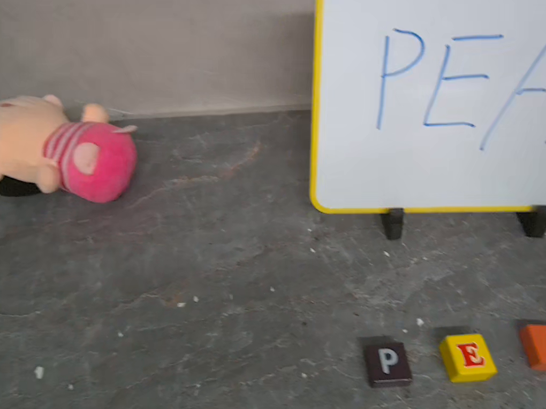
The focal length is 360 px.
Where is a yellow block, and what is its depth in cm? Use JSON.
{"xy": [463, 348], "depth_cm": 28.0}
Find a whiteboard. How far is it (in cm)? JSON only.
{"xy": [506, 54], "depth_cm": 28.9}
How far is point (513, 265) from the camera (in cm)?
33.9
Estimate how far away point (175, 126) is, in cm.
48.3
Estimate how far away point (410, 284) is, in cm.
33.5
